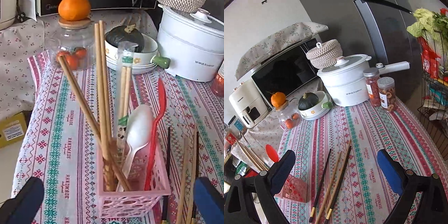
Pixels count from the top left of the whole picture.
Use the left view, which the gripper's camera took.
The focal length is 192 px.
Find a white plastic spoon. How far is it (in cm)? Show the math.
Location: (139, 130)
Opposite edges: (126, 139), (148, 143)
Span in the image = √((148 − 126)² + (143 − 139)²) = 22 px
Physical span ≈ 2.7 cm
Distance = focal length × physical span / span in the image = 192 × 2.7 / 22 = 23.6 cm
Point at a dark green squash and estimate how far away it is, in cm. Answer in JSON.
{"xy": [124, 35], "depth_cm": 43.7}
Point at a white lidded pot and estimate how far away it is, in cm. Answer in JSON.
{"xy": [197, 46], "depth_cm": 42.7}
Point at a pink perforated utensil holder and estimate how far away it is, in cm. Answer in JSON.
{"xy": [134, 198], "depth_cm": 20.0}
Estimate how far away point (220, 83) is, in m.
0.47
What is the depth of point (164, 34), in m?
0.47
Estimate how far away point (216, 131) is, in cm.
40.3
